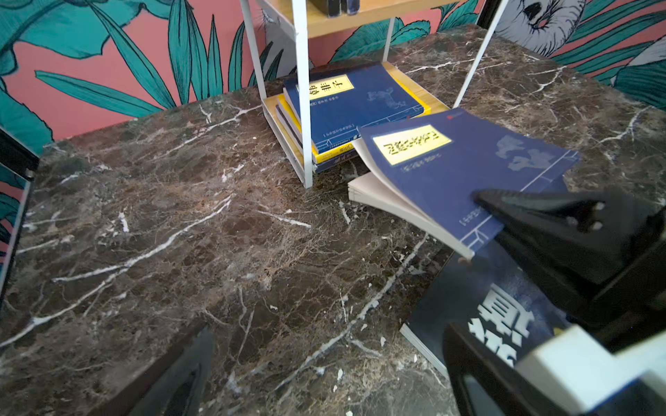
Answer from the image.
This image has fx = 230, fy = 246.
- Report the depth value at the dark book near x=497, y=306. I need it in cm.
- around 25.2 cm
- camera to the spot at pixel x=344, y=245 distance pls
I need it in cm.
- around 31.5 cm
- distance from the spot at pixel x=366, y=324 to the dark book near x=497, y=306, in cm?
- around 14.2 cm
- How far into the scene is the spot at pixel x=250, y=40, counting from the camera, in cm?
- around 37.1 cm
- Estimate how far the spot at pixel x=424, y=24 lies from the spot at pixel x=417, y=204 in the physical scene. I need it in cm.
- around 71.1 cm
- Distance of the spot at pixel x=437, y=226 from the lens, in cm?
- around 16.6 cm
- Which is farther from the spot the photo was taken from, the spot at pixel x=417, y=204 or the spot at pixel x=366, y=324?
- the spot at pixel x=366, y=324
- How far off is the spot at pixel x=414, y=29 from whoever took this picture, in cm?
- around 66.4 cm
